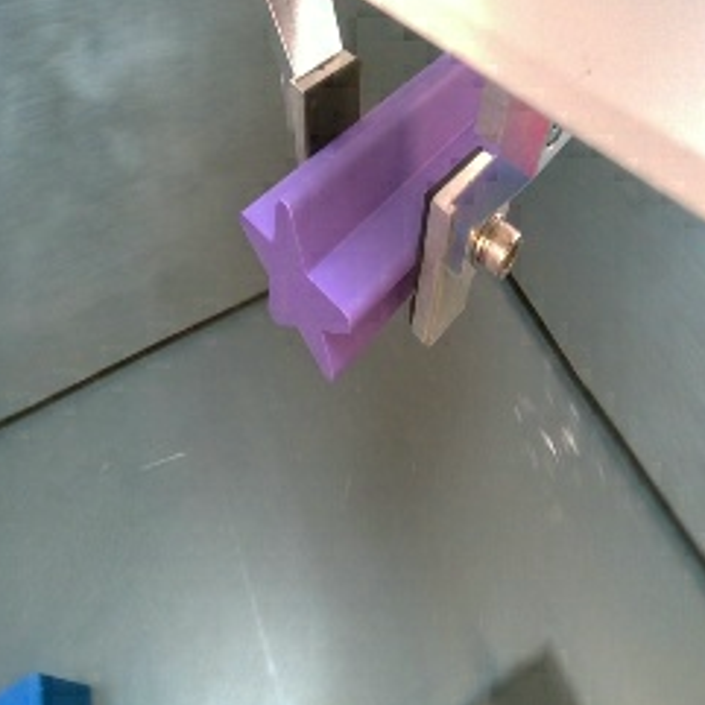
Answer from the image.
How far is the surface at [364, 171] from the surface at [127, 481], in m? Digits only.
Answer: 0.25
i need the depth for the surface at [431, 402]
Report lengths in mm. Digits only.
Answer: 328
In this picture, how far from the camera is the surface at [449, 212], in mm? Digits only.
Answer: 105
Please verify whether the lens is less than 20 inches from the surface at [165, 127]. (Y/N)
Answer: Y
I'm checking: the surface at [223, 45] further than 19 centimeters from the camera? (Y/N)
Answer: Y
